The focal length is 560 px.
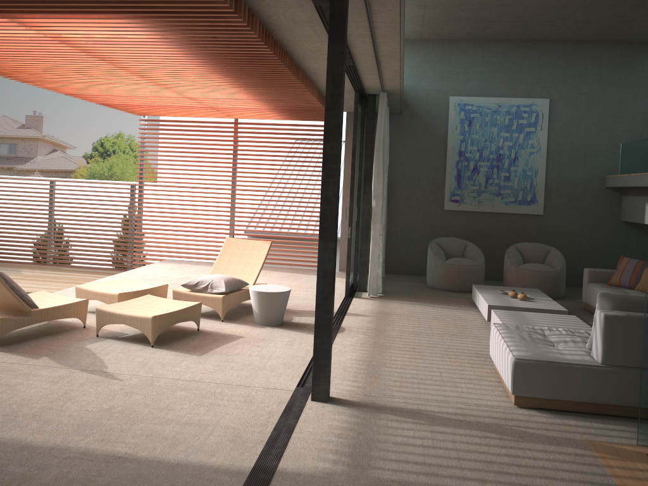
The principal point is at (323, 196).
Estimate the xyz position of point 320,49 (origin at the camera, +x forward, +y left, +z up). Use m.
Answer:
(5.76, 0.04, 1.51)

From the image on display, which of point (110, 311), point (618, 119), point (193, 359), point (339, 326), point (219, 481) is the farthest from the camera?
point (618, 119)

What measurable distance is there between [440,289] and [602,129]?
4128 millimetres

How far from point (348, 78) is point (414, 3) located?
1.95 meters

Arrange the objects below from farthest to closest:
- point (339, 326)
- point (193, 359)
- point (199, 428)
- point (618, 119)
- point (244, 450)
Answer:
point (618, 119) > point (339, 326) > point (193, 359) > point (199, 428) > point (244, 450)

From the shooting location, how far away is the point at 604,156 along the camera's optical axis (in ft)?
32.1

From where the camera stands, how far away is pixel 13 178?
37.4 feet

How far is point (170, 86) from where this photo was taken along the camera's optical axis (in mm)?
7307

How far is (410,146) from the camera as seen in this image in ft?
33.6

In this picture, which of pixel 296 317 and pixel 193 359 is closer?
pixel 193 359

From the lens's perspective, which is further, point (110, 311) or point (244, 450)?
point (110, 311)

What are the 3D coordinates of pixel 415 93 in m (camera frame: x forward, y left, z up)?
(10.21, -1.67, 1.86)

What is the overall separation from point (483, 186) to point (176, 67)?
608 cm

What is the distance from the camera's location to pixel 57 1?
400cm

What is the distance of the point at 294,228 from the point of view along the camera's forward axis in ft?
34.8

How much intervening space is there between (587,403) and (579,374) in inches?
9.3

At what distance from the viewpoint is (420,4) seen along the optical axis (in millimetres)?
8272

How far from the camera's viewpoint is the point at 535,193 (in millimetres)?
9912

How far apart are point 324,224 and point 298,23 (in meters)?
1.93

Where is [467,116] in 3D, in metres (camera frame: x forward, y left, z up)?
(10.05, -2.59, 1.43)

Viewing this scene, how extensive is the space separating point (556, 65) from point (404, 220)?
383 cm

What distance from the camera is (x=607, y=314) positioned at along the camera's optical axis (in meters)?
3.95
